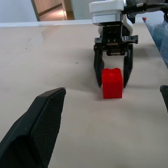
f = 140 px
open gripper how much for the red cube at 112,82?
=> 3.2 centimetres wide.
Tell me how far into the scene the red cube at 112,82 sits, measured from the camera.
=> Its depth is about 21.0 centimetres.
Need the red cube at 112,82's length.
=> I'd put the red cube at 112,82 at 4.9 centimetres.
